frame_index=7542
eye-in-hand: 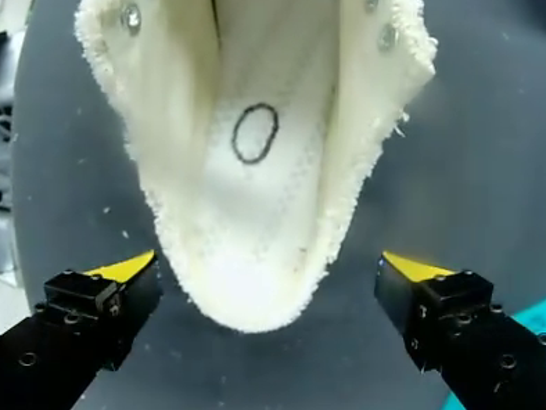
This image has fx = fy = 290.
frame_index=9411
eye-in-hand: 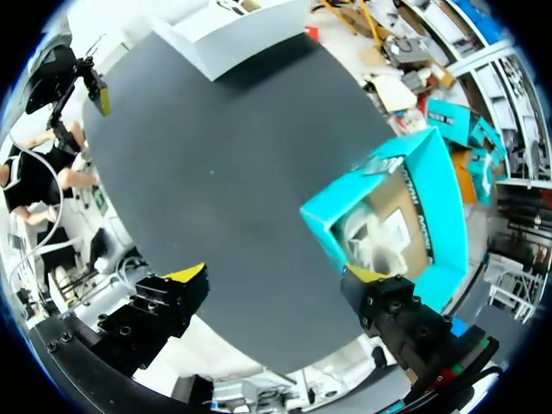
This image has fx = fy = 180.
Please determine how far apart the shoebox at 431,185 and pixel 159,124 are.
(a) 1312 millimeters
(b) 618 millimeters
b
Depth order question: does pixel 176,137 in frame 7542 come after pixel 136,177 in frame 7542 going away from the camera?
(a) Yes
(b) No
b
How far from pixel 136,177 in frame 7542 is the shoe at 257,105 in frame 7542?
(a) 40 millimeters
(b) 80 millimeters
b
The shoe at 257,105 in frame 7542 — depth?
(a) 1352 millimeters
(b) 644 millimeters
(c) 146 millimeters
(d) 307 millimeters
c
